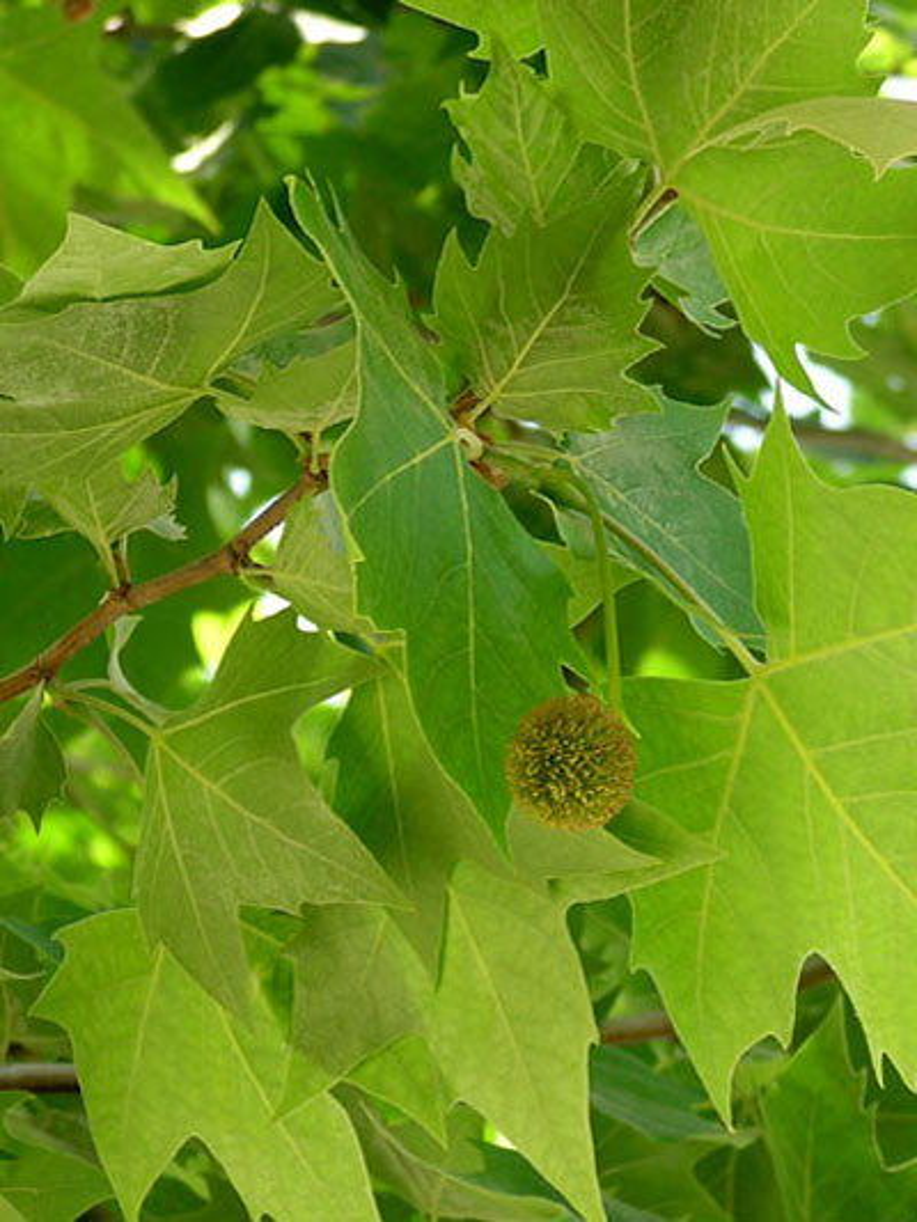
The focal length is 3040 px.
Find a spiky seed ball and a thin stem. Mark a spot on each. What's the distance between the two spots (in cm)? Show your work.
Spiky seed ball: pixel (571, 762), depth ≈ 60.7 cm
Thin stem: pixel (606, 599), depth ≈ 64.3 cm
Offset across the image ≈ 3.4 cm
Depth offset = 64.3 - 60.7 = 3.6 cm
Total distance = √(offset across the image² + depth offset²) = √(3.4² + 3.6²) = 5.0 cm
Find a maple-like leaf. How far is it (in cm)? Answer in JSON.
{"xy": [246, 808], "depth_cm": 65.3}
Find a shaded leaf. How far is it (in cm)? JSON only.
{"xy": [455, 555], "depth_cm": 59.3}
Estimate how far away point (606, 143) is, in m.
0.64
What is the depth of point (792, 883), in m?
0.68
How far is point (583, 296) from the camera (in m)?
0.61
